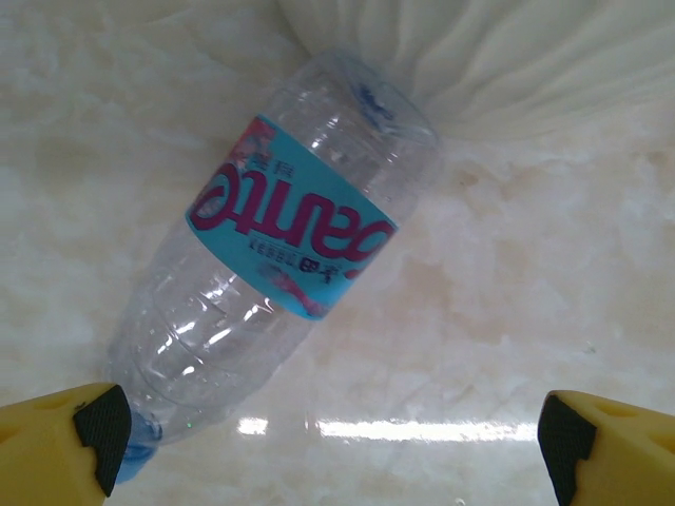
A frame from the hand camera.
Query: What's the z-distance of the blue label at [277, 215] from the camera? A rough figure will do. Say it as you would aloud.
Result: one hundred thirty-eight millimetres
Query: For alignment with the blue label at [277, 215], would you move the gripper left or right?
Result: left
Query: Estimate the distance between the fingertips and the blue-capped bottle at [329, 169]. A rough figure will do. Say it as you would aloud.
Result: seventy-six millimetres
